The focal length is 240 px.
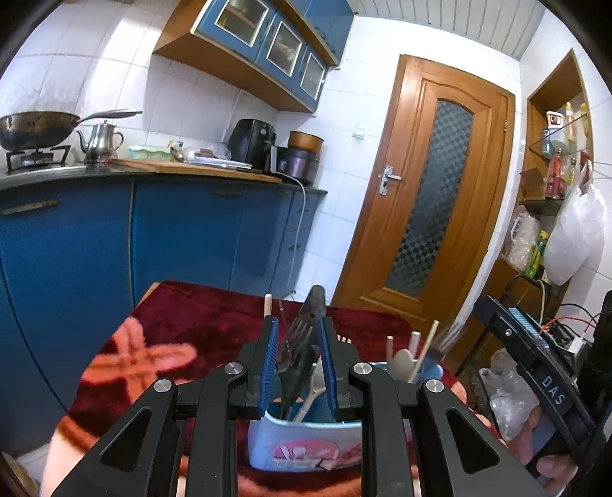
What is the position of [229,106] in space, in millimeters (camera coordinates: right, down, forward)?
(-416, -902, 1117)

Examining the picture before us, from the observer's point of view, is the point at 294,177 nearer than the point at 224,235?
No

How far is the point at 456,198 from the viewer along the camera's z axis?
1.153 meters

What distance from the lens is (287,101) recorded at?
1.257m

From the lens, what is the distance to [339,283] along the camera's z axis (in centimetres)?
157.4

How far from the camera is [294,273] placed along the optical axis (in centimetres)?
165.0

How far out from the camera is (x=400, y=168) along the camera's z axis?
47.96 inches

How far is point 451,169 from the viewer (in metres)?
1.120

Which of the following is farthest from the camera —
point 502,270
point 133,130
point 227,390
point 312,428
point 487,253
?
point 487,253

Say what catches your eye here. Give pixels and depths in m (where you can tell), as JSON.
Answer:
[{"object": "kettle", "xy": [100, 142]}, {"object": "wok", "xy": [34, 128]}, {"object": "pale spoon handle", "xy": [312, 394]}, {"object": "wooden door", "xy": [428, 191], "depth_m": 1.205}, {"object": "dark slotted spatula", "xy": [302, 337]}, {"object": "black air fryer", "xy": [251, 143], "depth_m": 1.032}]

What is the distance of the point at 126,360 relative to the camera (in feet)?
0.707

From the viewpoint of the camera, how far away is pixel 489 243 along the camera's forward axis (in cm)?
112.5

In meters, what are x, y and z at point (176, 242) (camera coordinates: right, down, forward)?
(-0.380, -0.060, 0.652)

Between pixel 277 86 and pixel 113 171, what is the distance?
1.024 meters

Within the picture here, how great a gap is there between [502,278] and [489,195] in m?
0.512

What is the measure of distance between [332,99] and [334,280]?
128.8 cm

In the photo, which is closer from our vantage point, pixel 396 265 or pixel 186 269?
pixel 186 269

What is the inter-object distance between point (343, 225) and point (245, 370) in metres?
1.513
